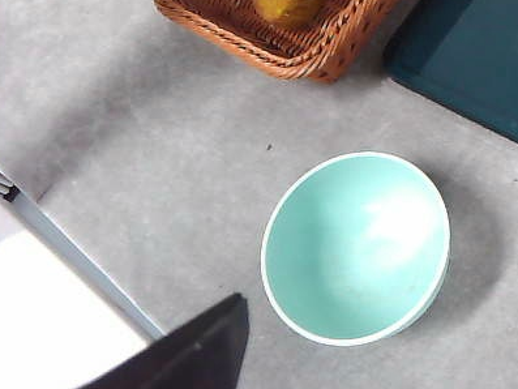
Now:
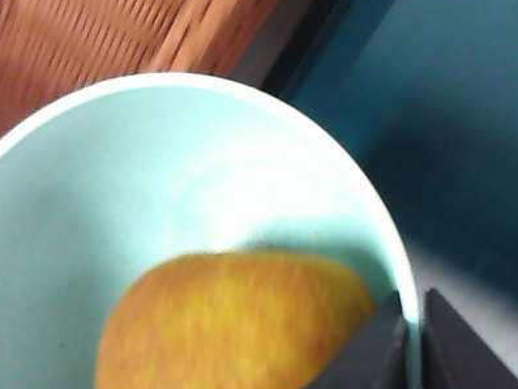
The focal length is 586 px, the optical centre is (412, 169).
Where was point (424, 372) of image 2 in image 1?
on the gripper
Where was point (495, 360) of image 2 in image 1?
on the gripper
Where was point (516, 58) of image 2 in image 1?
out of view
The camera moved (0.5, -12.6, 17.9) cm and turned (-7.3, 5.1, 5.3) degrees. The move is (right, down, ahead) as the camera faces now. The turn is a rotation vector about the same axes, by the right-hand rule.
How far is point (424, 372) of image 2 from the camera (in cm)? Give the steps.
Same point in image 1: it moves with the camera, so can't triangulate
Estimated depth ≈ 11.1 cm
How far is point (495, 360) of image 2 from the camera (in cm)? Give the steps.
Same point in image 1: it moves with the camera, so can't triangulate
Estimated depth ≈ 9.1 cm
